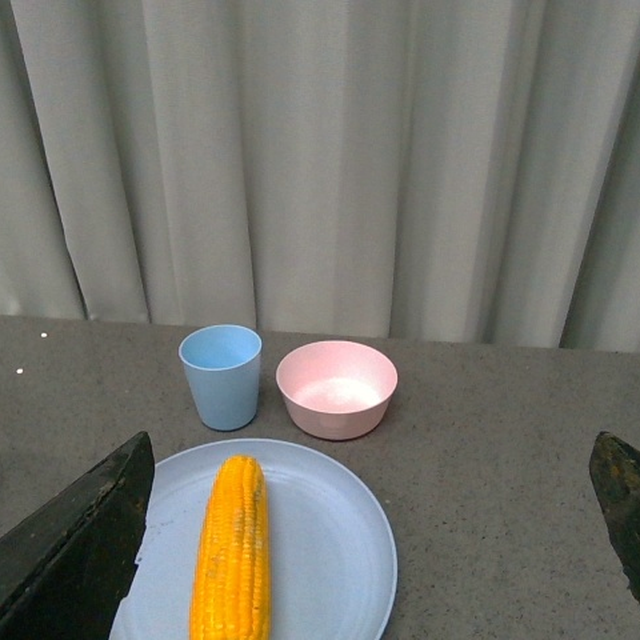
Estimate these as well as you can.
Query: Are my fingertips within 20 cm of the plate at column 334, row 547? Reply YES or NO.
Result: NO.
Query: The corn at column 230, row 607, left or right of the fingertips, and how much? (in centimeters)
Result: 5.8 cm left.
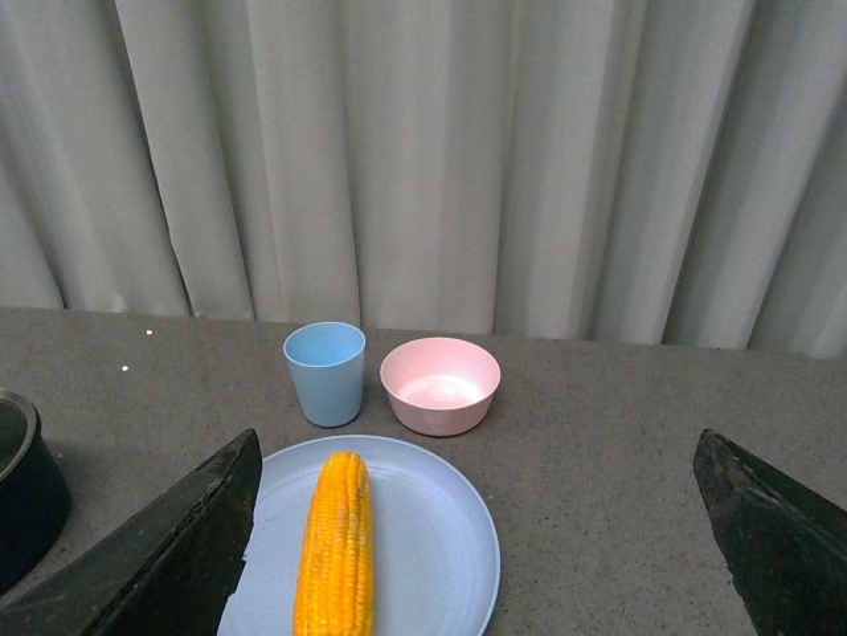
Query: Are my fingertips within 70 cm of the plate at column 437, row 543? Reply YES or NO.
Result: YES.
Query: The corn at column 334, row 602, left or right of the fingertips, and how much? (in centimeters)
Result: 6.0 cm left.
